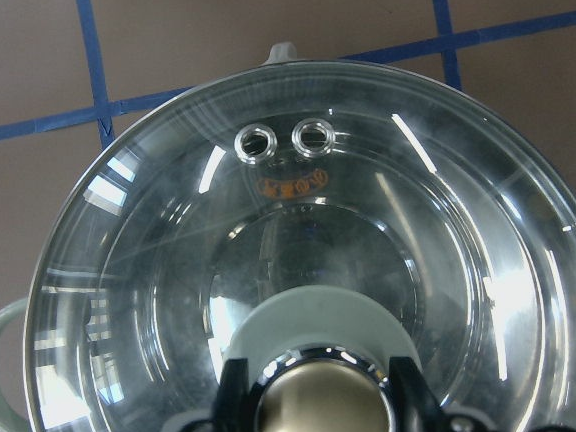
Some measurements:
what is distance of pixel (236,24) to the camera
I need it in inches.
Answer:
It's roughly 12.5 inches from the lens.
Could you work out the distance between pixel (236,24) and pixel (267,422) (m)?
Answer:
0.266 meters
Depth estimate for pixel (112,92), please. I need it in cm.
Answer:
Roughly 32.2 centimeters from the viewpoint.
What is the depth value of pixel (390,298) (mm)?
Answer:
Pixel (390,298) sits about 266 millimeters away.
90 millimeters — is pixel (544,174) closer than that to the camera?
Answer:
No
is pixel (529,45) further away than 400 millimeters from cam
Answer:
No
